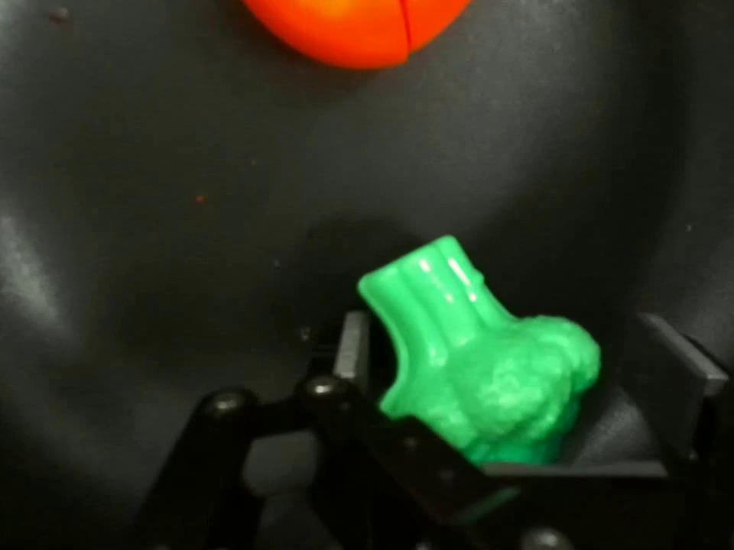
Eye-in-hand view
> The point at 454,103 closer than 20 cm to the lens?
yes
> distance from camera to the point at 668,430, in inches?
roughly 5.5 in
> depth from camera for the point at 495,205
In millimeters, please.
roughly 157 mm
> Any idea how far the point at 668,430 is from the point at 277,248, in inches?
roughly 4.4 in
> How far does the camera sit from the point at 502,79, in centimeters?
roughly 14.9 cm
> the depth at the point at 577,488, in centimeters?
roughly 9.2 cm
